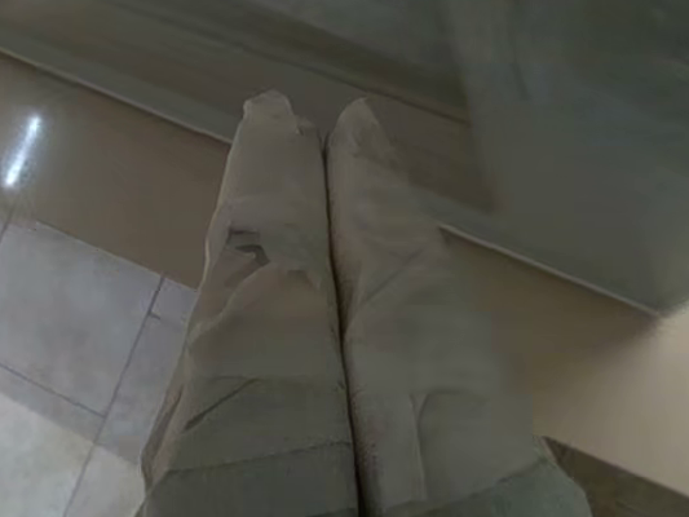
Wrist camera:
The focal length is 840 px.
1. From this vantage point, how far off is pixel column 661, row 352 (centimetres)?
33.5
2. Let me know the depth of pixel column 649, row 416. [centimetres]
33.3
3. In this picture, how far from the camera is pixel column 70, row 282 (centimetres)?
136.0
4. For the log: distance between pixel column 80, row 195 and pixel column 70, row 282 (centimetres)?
100.8
